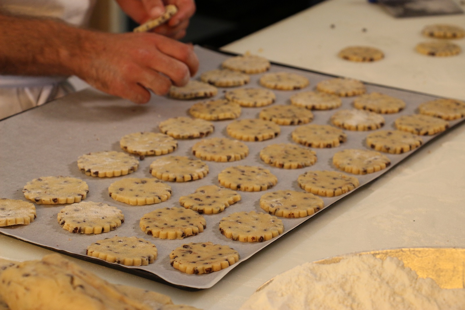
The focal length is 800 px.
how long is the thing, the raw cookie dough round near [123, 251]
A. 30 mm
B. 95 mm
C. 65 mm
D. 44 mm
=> C
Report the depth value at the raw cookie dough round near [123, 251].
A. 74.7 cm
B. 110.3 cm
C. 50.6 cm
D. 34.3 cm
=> A
